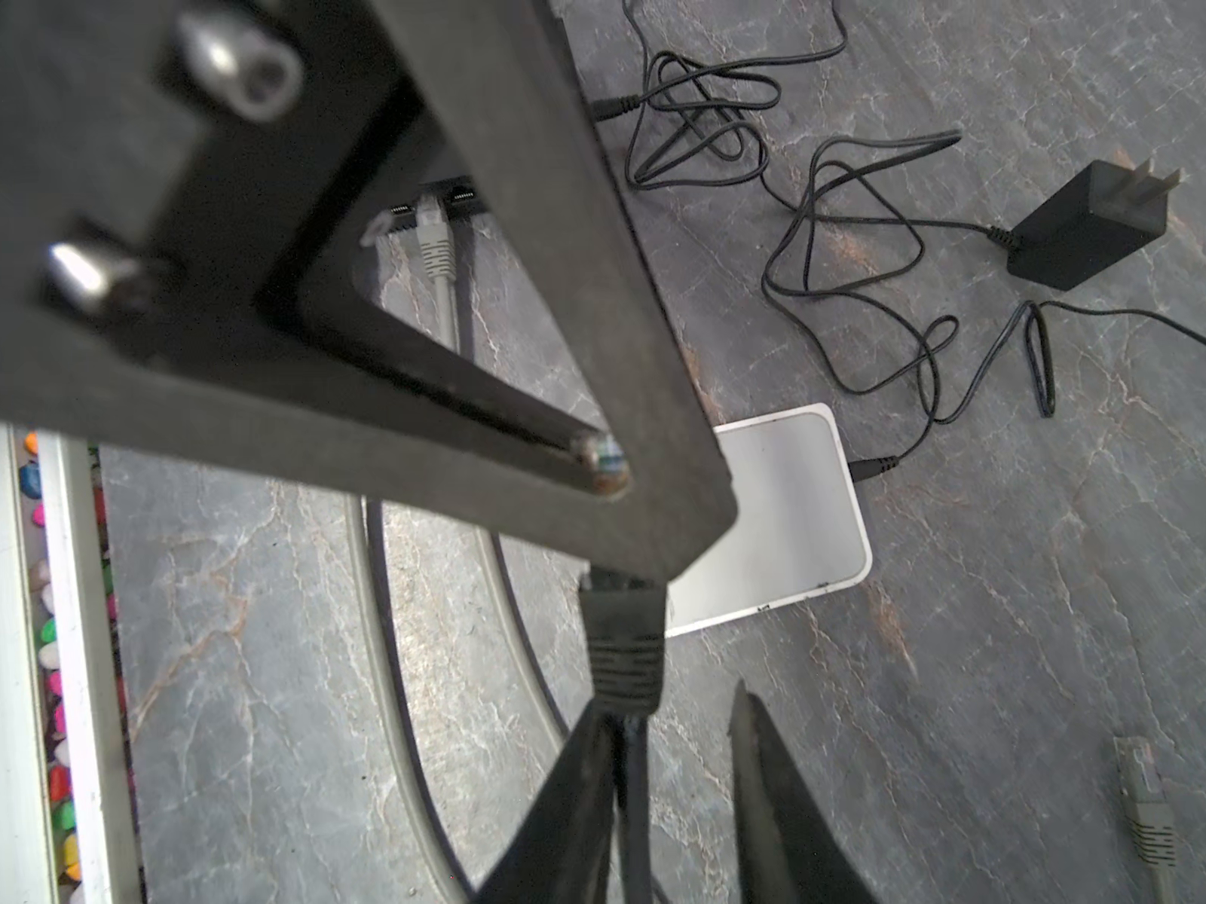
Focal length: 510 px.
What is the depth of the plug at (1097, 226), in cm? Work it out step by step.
Physical span ≈ 4.0 cm
Edge pixels: (1070, 180), (1118, 261)
Apparent span = √((1118 - 1070)² + (261 - 180)²) = 94 px
Depth = focal length × physical span / apparent span = 510 × 4.0 / 94 = 21.7 cm
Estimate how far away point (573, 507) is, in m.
0.062
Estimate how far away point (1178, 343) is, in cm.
25.7
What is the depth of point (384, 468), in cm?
5.6
